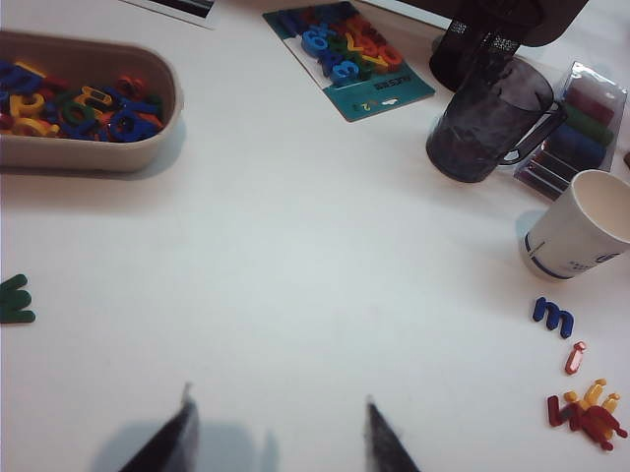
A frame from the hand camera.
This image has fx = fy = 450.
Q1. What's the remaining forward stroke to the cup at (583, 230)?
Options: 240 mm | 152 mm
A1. 240 mm

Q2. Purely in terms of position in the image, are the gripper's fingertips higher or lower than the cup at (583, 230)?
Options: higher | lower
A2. lower

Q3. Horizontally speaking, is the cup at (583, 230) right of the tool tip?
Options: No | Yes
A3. Yes

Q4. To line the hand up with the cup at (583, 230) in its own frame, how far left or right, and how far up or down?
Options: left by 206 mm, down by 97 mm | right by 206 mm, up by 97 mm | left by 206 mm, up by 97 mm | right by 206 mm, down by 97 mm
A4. right by 206 mm, down by 97 mm

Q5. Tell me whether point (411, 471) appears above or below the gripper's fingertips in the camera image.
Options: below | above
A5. below

